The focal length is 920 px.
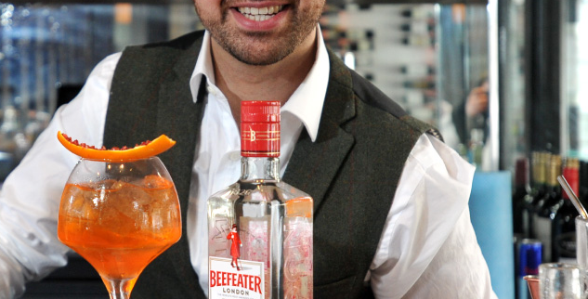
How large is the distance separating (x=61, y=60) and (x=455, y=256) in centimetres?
148

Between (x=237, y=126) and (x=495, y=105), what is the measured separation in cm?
110

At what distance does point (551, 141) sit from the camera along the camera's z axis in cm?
243

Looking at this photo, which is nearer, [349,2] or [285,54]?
[285,54]

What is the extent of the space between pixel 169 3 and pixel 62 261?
1.19 metres

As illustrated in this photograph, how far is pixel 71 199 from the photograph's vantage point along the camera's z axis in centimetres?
73

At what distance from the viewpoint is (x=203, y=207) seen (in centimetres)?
146

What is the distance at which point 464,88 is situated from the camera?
2506mm

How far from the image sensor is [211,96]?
1498 mm

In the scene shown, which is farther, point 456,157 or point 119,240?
point 456,157

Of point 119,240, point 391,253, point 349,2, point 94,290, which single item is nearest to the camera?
point 119,240

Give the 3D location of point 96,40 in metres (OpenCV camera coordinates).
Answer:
(-0.55, -0.30, 2.50)

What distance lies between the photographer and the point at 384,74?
2582 millimetres

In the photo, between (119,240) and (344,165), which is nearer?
(119,240)

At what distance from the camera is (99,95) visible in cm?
155

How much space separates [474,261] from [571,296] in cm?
74

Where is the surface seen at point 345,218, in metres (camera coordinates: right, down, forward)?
(0.07, 0.10, 1.36)

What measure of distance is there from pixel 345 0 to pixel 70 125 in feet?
3.85

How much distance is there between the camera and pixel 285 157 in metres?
1.47

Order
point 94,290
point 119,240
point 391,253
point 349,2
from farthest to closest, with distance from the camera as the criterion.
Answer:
point 349,2
point 94,290
point 391,253
point 119,240

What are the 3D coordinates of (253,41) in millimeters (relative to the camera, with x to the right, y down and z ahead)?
(-60, -159, 1343)

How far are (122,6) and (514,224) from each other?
1193 millimetres

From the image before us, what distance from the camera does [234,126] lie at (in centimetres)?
146
